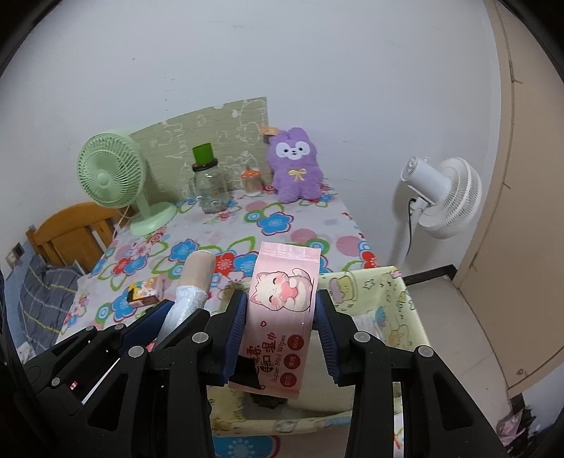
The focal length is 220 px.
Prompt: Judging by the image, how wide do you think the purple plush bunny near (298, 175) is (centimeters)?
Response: 12.1 cm.

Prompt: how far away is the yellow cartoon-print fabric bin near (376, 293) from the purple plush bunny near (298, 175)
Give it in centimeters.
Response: 38.4 cm.

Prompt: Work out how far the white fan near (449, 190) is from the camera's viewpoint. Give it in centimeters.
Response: 50.4 cm.

